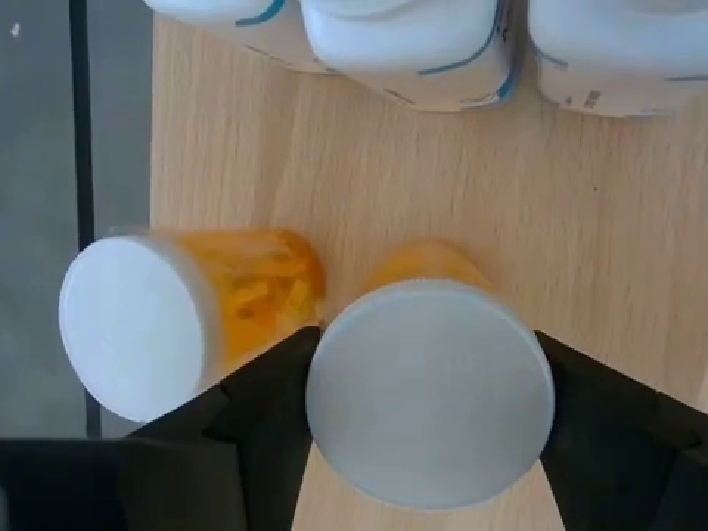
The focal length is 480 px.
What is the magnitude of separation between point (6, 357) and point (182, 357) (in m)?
2.079

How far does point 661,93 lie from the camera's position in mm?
89

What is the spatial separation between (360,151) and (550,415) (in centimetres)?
10.0

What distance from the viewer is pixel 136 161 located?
1.379m

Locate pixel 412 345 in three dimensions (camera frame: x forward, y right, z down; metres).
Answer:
(0.082, 0.010, 0.014)

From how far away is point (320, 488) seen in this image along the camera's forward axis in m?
0.179

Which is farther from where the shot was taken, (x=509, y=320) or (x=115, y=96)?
(x=115, y=96)

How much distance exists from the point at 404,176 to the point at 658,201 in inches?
2.78

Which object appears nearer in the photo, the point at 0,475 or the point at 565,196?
the point at 0,475

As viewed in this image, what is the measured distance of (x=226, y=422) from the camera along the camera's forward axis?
65 millimetres

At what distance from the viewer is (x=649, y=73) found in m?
0.075

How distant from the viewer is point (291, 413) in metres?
0.082

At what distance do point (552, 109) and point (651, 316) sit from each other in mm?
63

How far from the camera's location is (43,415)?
5.665 ft

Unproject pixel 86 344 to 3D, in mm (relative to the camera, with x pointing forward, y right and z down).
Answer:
(118, -65, 19)

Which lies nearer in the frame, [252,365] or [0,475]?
[0,475]

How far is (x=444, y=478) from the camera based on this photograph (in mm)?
84

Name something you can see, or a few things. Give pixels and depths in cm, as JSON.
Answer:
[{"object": "white cap", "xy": [429, 391], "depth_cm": 8.2}]
